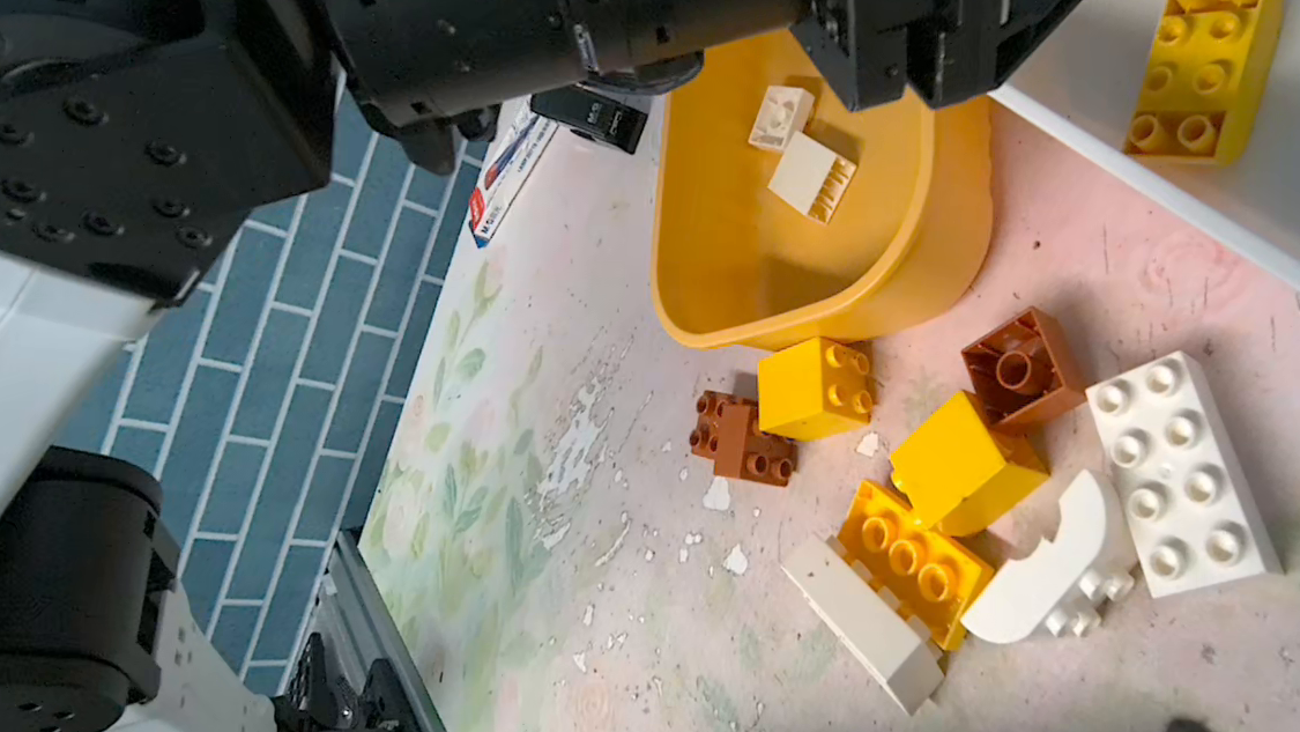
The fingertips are 20 cm off the tabletop.
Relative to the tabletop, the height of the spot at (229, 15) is 26 cm.
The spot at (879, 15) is 16 cm above the tabletop.
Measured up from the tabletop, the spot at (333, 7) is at 25 cm.
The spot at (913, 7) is 16 cm above the tabletop.
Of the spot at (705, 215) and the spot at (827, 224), the spot at (827, 224) is lower.
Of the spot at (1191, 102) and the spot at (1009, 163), the spot at (1009, 163) is lower.
